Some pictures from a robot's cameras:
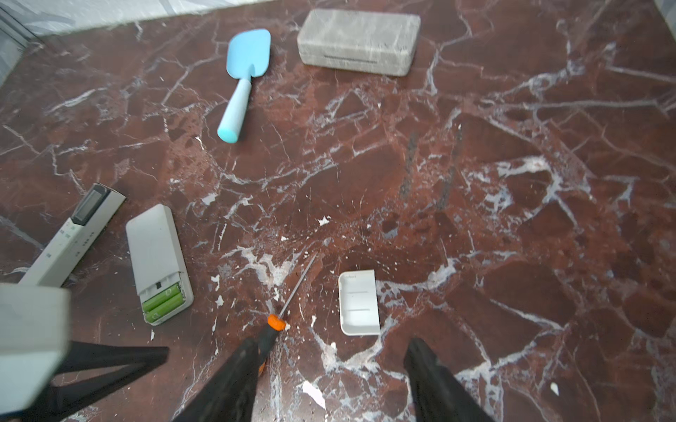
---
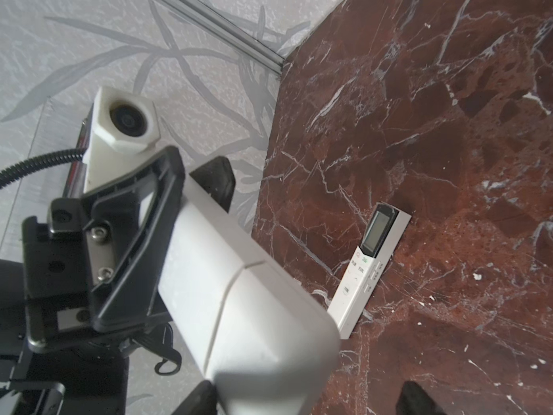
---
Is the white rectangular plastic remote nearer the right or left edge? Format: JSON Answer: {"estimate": "right"}
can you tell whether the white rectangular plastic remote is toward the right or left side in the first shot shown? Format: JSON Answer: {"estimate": "left"}
